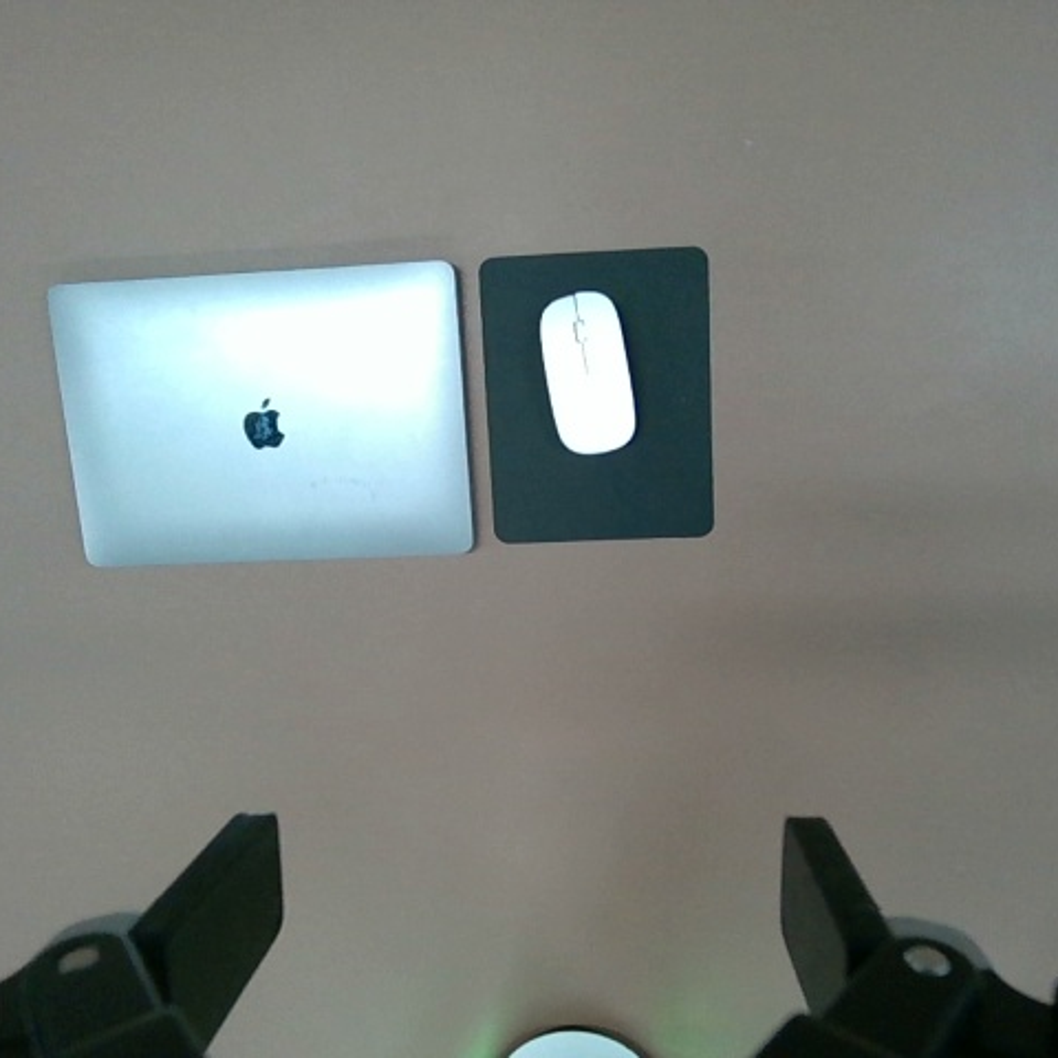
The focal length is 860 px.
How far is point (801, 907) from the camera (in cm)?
14.0
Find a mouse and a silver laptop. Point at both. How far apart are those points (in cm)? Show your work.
Mouse: pixel (580, 329), depth: about 59.6 cm
Silver laptop: pixel (256, 417), depth: about 62.9 cm
Gap across the image: about 24.6 cm
Depth gap = 62.9 - 59.6 = 3.3 cm
Straight-line distance = sqrt(gap across the image^2 + depth gap^2) = sqrt(24.6^2 + 3.3^2) = 24.8 cm
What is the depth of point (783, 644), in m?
0.649
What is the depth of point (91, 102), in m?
0.601
